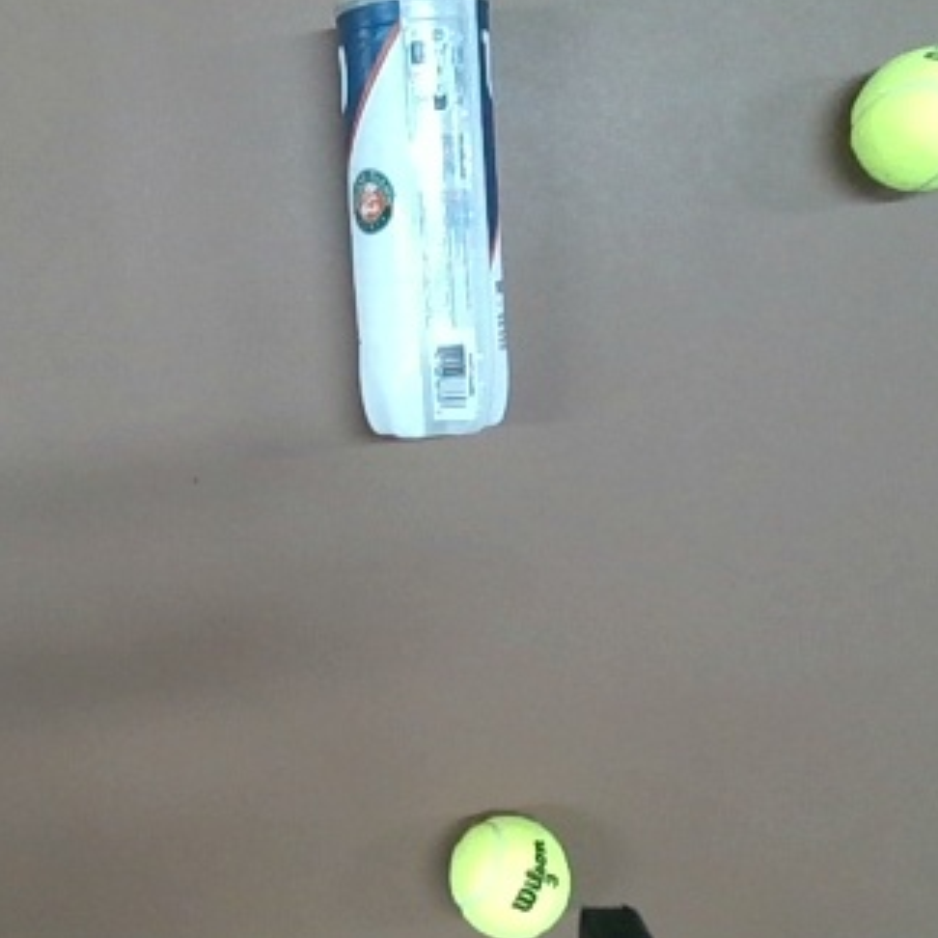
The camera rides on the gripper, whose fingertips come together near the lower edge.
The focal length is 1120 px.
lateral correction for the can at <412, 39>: right
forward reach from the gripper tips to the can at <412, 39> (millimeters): 374
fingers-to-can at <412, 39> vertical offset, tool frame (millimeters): up by 237
